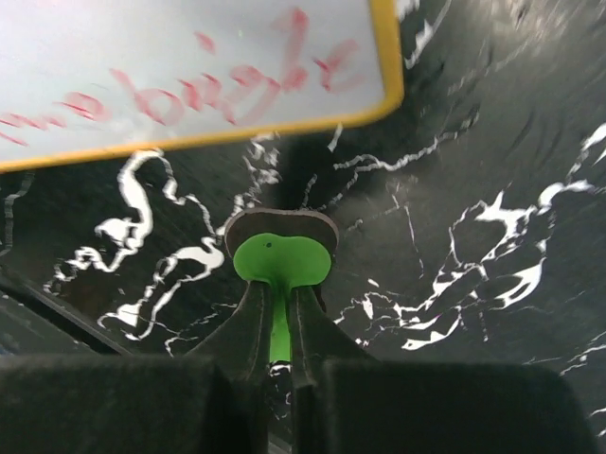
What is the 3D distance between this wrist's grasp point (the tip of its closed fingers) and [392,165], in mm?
69

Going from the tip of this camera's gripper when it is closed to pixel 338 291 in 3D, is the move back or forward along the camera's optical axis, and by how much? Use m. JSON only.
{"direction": "forward", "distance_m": 0.058}

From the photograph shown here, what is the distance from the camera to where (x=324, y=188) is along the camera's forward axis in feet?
0.586

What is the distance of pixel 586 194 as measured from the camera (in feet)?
0.527

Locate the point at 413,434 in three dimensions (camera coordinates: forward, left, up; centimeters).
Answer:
(3.1, -0.8, -1.6)

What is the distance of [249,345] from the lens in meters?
0.084

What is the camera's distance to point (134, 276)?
0.746ft

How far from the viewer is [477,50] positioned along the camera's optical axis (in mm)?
142

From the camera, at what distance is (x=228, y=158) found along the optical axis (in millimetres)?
179

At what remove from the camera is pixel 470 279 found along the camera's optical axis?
0.622ft

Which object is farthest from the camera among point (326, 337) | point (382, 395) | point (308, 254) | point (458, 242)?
point (458, 242)

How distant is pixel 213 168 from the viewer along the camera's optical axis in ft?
0.600

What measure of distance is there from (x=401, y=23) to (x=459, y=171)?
6.0 centimetres

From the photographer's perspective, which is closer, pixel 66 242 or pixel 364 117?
pixel 364 117

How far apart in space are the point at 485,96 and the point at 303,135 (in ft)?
0.224

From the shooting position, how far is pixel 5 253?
23.7 centimetres

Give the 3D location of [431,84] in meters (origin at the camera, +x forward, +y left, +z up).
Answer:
(0.150, -0.046, 0.051)

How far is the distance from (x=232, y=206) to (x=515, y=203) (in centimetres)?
12.1

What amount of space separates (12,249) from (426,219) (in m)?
0.232

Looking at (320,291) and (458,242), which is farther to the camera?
(320,291)

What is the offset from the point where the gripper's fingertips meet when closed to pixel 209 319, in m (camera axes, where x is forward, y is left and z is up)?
(0.085, 0.040, -0.034)

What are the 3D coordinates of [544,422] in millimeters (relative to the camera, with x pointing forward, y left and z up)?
(32, -19, -15)

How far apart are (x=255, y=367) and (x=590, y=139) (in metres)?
0.147

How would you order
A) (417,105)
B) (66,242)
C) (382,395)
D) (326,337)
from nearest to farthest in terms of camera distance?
(382,395) → (326,337) → (417,105) → (66,242)

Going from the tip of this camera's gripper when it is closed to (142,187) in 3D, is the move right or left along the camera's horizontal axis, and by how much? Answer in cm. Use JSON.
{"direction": "left", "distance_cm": 6.4}

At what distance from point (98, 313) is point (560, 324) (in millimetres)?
255

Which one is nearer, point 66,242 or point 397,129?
point 397,129
